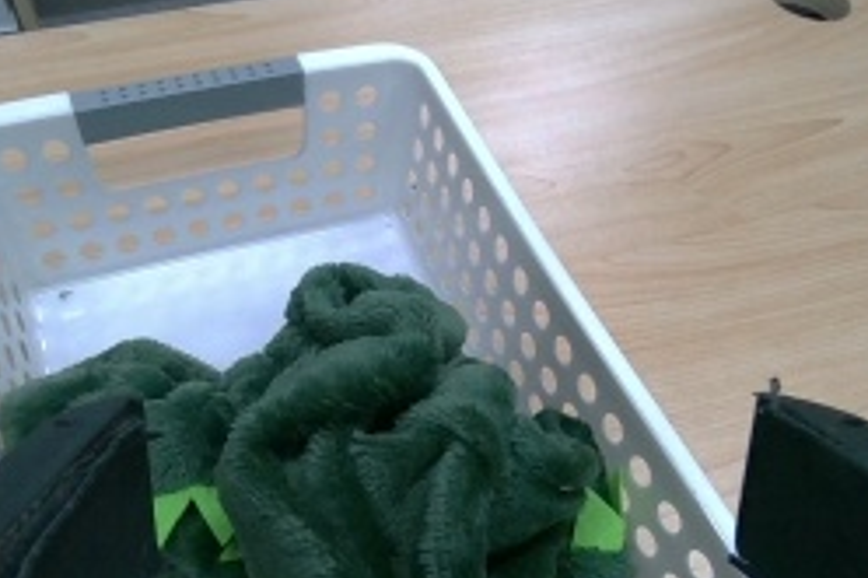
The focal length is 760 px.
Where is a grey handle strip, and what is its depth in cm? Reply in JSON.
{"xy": [246, 89], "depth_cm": 26.4}
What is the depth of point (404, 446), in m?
0.160
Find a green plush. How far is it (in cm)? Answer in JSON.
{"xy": [386, 572], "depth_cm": 14.9}
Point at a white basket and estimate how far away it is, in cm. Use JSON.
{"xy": [82, 260], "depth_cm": 29.1}
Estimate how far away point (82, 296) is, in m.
0.295
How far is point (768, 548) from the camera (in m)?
0.091
